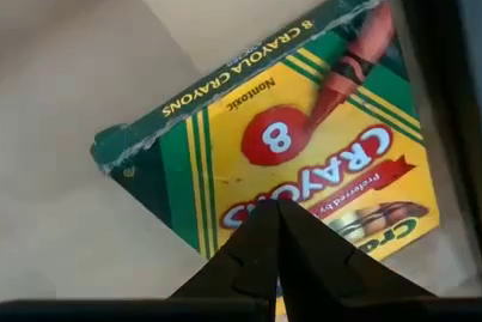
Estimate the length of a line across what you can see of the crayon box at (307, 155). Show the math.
Actual size ≈ 7.0 cm
Edge pixels: (179, 235), (410, 91)
Size in pixels = √((410 - 179)² + (235 - 91)²) = 272 px
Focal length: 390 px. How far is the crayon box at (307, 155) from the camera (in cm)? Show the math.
Distance = focal length × actual size / size in pixels = 390 × 7.0 / 272 = 10.0 cm
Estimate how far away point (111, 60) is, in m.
0.079
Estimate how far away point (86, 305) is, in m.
0.035
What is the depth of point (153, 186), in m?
0.093
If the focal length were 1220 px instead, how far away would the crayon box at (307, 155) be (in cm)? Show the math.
Distance = focal length × actual size / size in pixels = 1220 × 7.0 / 272 = 31.4 cm
